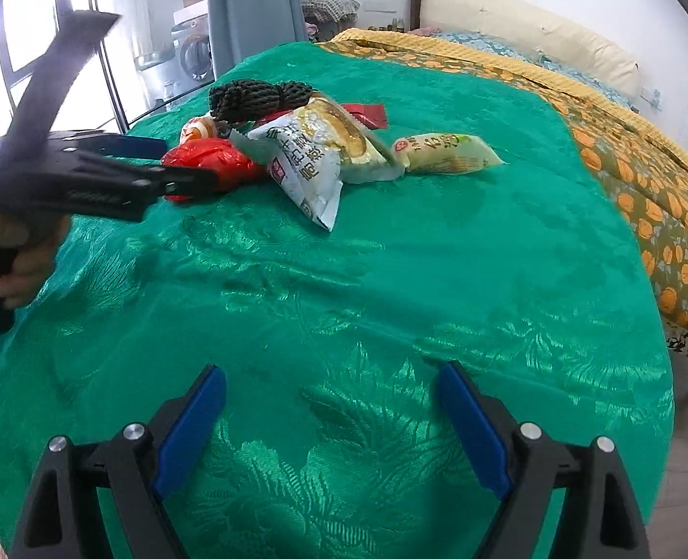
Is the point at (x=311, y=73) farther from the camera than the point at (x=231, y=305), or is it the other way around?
the point at (x=311, y=73)

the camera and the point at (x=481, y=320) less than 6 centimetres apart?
nope

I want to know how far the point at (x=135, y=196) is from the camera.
11.3 centimetres

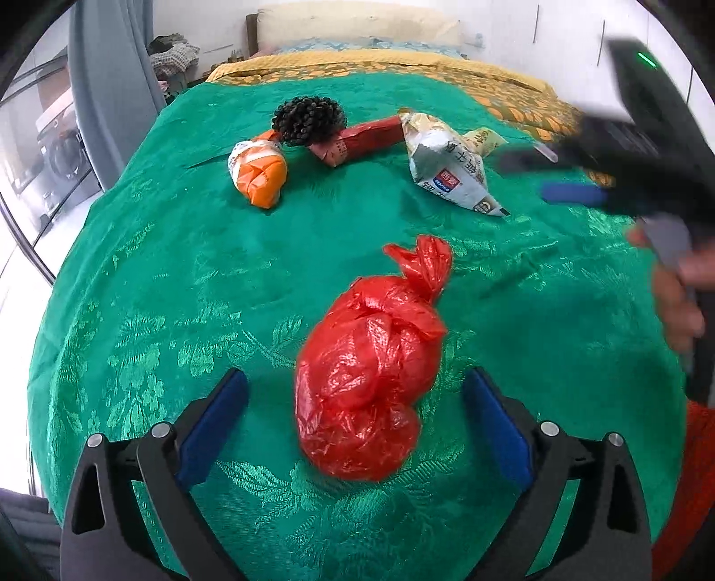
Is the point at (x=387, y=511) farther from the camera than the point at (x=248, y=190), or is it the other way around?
the point at (x=248, y=190)

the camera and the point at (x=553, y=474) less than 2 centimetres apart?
nope

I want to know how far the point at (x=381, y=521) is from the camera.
7.7 centimetres

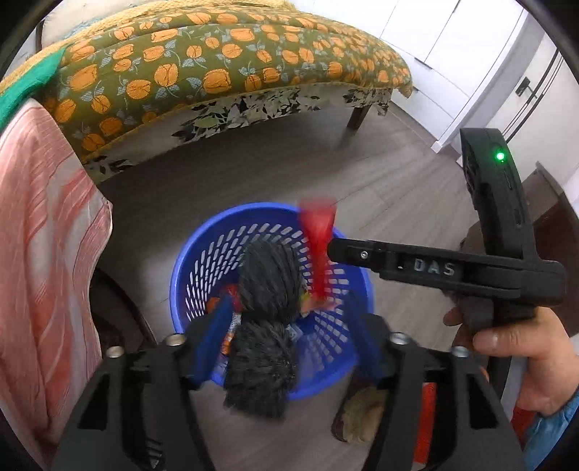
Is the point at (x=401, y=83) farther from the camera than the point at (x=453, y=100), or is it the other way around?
the point at (x=453, y=100)

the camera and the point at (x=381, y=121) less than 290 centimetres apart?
yep

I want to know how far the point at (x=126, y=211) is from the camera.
50.3 centimetres

